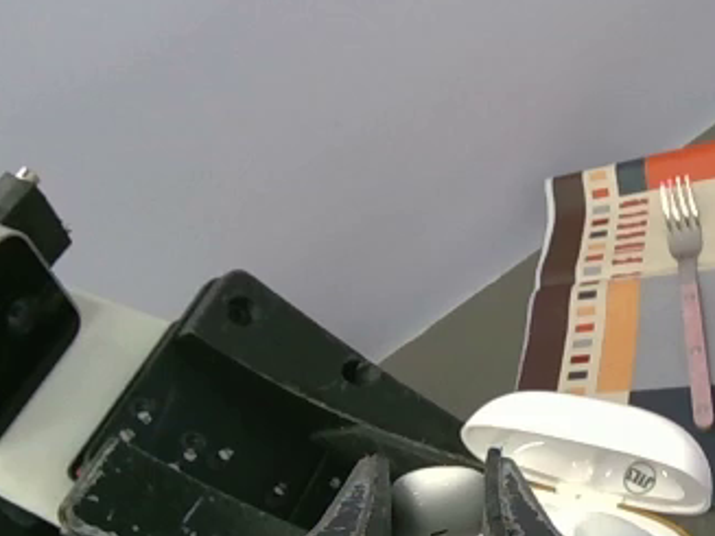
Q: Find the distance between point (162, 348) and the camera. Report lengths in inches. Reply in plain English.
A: From where the picture was taken, point (162, 348) is about 8.5 in away.
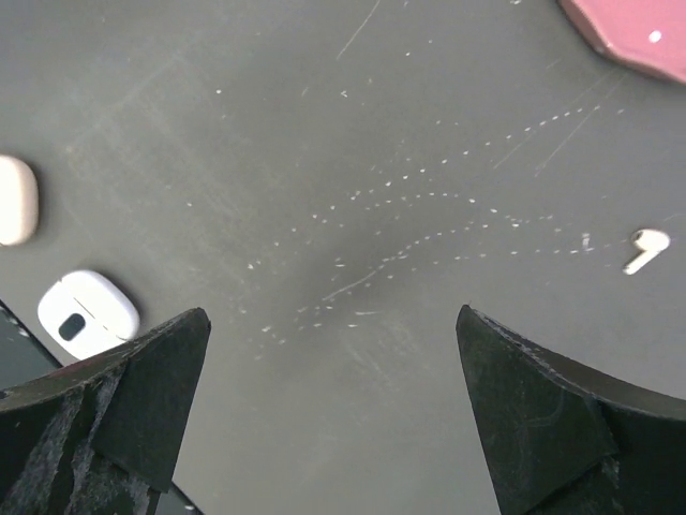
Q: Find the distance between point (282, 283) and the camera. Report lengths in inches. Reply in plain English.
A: From where the picture was taken, point (282, 283) is about 10.6 in away.
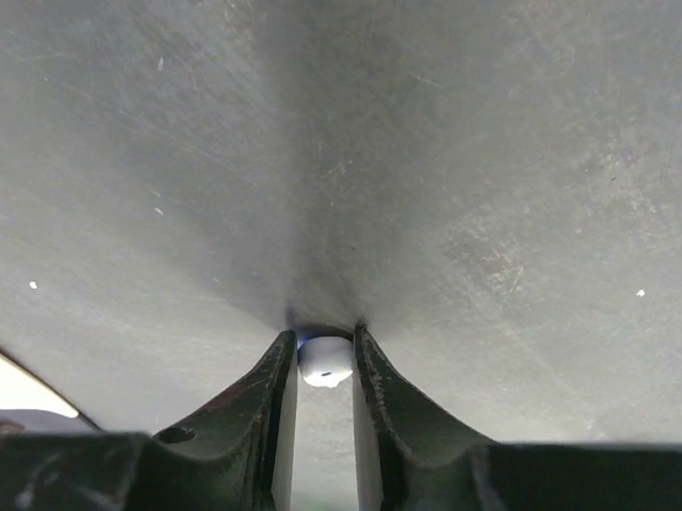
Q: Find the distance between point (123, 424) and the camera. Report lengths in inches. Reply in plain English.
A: From where the picture was taken, point (123, 424) is about 9.7 in away.
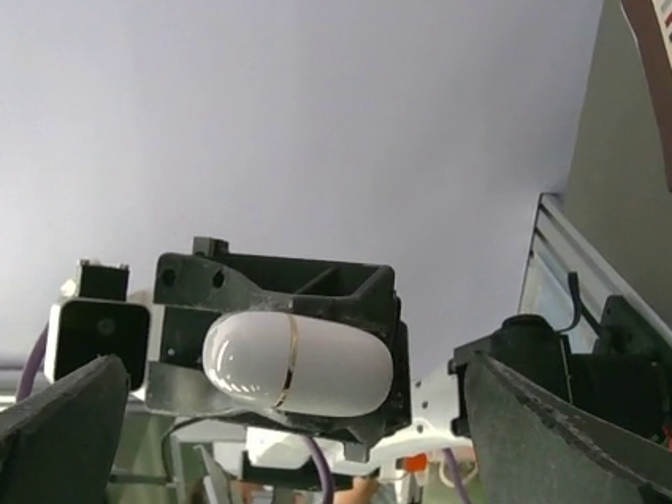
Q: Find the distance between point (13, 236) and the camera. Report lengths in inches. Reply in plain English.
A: From where the picture was taken, point (13, 236) is about 28.2 in away.
